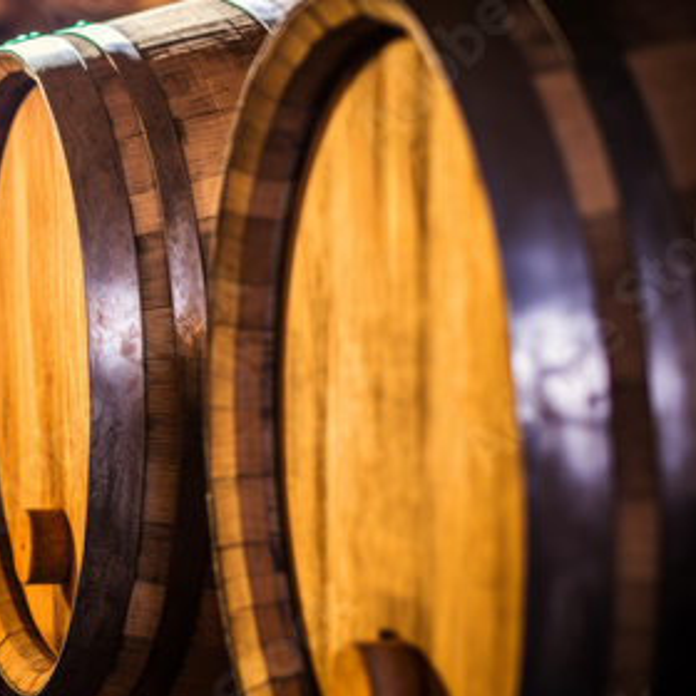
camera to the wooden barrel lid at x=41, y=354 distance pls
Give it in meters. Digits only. 1.70
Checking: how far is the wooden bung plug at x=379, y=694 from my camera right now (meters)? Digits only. 1.22
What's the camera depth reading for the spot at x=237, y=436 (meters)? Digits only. 1.38
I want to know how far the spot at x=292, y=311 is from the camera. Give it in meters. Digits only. 1.36
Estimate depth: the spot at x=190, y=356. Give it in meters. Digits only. 1.53
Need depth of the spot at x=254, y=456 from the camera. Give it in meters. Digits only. 1.38
